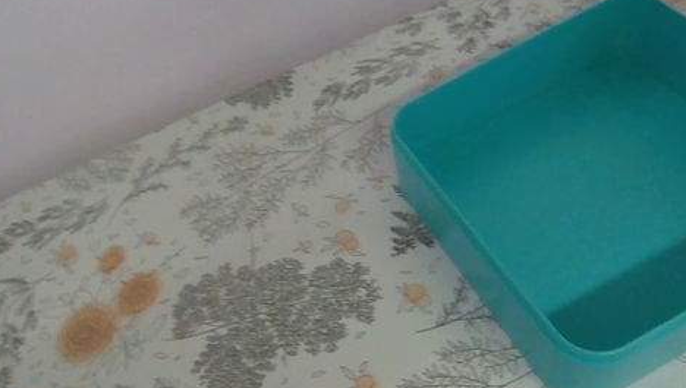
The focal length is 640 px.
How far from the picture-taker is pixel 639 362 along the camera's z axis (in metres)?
0.291

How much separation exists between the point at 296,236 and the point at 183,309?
0.086 metres

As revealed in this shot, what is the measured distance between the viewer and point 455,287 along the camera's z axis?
370 millimetres

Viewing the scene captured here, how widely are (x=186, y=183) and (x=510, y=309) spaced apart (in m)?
0.249

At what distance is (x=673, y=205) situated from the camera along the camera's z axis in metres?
0.373

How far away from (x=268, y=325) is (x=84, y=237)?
165 millimetres

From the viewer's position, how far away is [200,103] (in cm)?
51.7

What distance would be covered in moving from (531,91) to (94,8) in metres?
0.301

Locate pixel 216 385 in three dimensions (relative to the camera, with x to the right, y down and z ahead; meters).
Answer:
(-0.074, 0.111, 0.361)

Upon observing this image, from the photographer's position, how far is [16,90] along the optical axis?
0.443m

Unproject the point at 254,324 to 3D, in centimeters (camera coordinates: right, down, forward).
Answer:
(-5.4, 7.9, 38.0)

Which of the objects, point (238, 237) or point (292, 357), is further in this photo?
point (238, 237)

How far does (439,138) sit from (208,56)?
0.195 metres

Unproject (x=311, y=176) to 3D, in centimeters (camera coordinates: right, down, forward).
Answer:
(-2.3, -1.2, 44.0)

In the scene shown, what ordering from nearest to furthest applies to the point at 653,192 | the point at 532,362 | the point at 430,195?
1. the point at 532,362
2. the point at 430,195
3. the point at 653,192

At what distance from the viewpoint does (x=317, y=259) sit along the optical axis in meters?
0.399

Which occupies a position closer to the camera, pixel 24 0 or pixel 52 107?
pixel 24 0

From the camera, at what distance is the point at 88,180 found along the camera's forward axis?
48.0 cm

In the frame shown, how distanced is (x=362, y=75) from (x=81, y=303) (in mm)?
262

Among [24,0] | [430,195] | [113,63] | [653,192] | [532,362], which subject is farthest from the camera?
[113,63]

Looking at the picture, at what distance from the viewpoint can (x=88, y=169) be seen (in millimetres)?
487

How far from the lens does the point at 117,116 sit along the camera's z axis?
494 millimetres

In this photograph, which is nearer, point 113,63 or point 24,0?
point 24,0
